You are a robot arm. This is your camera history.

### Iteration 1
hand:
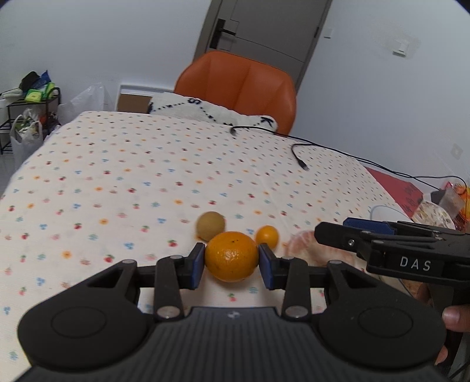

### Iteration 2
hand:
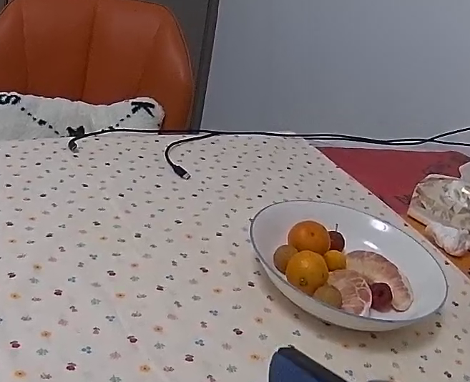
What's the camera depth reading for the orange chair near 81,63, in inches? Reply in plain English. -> Somewhere near 43.9 inches.
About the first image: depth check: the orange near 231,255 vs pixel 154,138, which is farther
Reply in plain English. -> Pixel 154,138 sits farther back.
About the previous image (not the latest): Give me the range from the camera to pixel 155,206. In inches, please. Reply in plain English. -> 8.2 inches, roughly.
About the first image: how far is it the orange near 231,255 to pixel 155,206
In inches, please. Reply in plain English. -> Somewhere around 4.3 inches.
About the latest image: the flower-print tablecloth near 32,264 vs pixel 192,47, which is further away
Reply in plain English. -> I'd go with pixel 192,47.
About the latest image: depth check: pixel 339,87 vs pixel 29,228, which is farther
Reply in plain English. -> Pixel 339,87, by depth.
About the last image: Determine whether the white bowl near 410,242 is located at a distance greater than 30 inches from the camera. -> No
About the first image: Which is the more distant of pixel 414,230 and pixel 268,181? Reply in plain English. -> I think pixel 268,181.
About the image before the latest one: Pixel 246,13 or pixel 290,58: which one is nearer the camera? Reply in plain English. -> Pixel 246,13, it seems.
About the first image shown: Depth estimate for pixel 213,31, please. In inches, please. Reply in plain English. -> Its depth is about 47.1 inches.
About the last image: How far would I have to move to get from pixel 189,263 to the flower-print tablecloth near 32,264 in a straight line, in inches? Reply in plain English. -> Roughly 5.8 inches.
